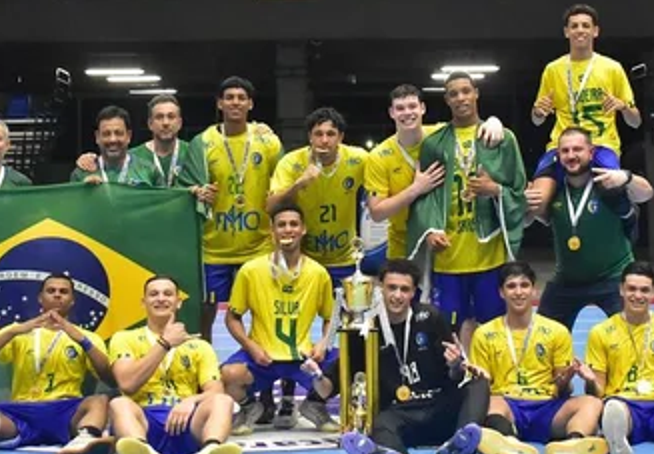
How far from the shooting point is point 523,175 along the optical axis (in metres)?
7.75

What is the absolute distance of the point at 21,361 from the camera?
23.8ft

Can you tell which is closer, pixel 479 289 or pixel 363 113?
pixel 479 289

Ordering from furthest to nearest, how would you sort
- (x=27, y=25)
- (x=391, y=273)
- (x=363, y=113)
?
(x=363, y=113), (x=27, y=25), (x=391, y=273)

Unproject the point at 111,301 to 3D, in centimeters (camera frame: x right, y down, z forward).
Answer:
(-127, 43, 795)

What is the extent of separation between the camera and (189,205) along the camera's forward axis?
26.0 ft

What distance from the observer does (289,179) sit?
25.3 feet

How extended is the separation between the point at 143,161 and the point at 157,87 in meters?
19.9

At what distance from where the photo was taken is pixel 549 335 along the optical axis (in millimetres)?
7162

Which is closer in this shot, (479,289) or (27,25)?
(479,289)

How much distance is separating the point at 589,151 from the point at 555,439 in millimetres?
1713

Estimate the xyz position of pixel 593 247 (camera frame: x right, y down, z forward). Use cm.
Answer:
(154, 12, 771)

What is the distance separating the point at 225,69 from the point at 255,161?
17428 mm

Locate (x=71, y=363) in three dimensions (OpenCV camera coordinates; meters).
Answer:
(-1.36, 0.72, 7.23)

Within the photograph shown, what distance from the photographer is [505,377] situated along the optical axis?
7152 millimetres

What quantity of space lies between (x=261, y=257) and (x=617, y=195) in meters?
2.09

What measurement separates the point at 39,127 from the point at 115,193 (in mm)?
15122

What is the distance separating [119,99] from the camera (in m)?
28.1

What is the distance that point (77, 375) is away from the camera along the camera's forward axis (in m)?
7.25

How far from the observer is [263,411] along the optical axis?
309 inches

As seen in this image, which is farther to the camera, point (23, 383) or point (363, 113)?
point (363, 113)

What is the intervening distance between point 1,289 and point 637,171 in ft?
64.1

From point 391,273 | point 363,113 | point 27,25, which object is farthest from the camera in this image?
point 363,113
